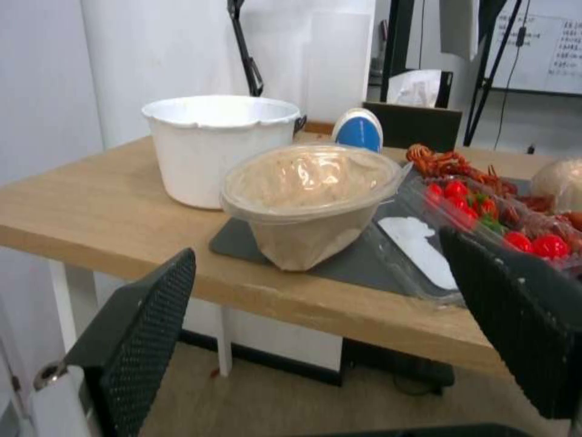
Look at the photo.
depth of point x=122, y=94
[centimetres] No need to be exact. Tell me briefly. 99 centimeters from the camera.
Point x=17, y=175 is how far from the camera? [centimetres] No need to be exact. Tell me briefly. Point x=17, y=175 sits about 79 centimeters away.
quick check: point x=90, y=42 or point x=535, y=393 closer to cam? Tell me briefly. Should be point x=535, y=393.
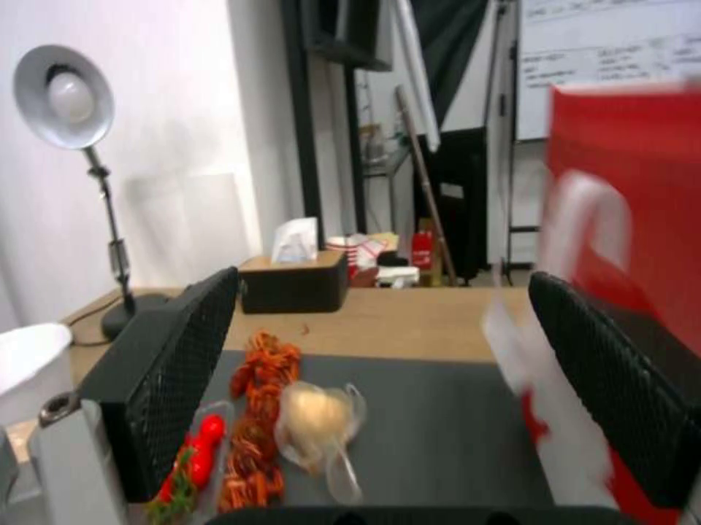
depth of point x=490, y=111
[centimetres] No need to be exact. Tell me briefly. 229 centimeters from the camera.
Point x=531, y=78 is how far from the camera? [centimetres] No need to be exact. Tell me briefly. Point x=531, y=78 sits about 214 centimeters away.
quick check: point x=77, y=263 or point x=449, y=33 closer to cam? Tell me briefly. Should be point x=77, y=263.
